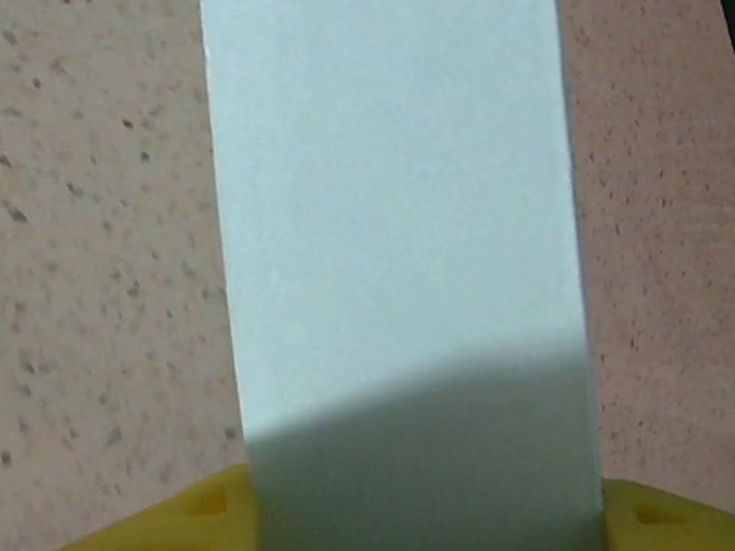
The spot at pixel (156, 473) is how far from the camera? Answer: 18.6 centimeters
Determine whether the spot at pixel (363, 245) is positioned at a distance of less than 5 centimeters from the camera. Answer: nope
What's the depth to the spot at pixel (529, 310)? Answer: 7.8 centimeters
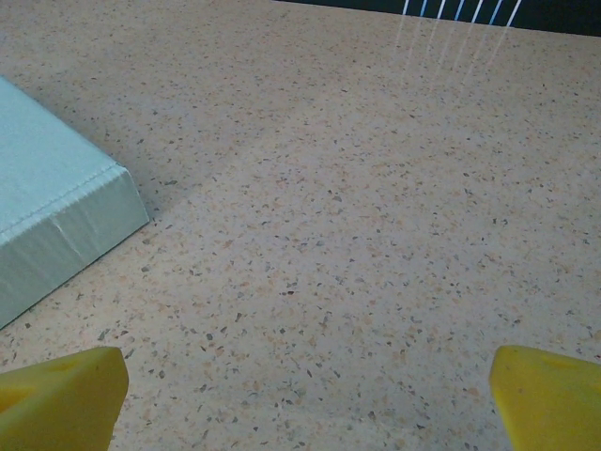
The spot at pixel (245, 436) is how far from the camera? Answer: 14.4 centimeters
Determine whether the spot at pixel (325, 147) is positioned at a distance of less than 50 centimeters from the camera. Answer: yep
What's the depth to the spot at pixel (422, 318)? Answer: 17.9 centimeters
